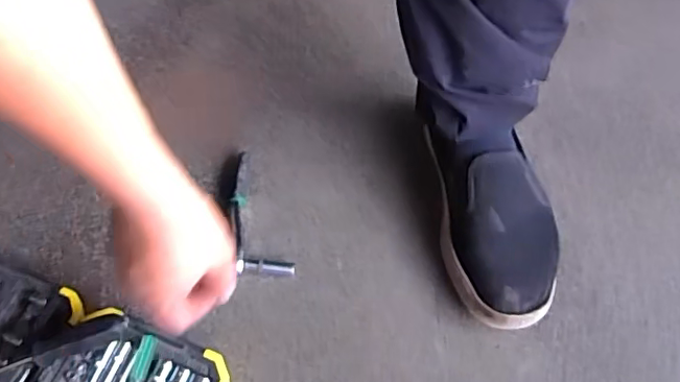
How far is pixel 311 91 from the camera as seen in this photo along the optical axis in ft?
2.471

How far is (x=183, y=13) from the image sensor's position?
0.815 metres

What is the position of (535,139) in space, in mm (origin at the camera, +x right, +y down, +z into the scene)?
(229, -60, 734)

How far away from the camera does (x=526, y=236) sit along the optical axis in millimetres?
592

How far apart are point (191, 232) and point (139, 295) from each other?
0.203ft

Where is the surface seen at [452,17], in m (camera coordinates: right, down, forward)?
(0.087, -0.136, 0.485)

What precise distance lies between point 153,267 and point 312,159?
0.312 meters

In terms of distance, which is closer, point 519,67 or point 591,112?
point 519,67

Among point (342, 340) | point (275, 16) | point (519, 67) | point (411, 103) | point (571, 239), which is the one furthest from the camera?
point (275, 16)

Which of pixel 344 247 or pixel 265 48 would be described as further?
pixel 265 48

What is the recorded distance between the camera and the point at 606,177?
2.329 feet

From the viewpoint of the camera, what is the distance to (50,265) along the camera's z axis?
60.4 centimetres

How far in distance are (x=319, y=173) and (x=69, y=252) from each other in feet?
0.944

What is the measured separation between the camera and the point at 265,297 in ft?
1.985

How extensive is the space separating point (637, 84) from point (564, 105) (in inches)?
4.41

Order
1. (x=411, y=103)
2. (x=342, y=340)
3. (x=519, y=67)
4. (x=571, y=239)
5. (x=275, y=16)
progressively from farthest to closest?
(x=275, y=16)
(x=411, y=103)
(x=571, y=239)
(x=342, y=340)
(x=519, y=67)

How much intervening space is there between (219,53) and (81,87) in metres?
0.479

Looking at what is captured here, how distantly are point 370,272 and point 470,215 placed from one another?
0.383 feet

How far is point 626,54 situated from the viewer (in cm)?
82.7

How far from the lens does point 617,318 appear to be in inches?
24.25

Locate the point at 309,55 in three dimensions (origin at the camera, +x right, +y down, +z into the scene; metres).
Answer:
(-0.041, -0.175, 0.782)

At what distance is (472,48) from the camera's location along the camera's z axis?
507mm

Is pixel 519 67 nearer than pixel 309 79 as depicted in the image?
Yes
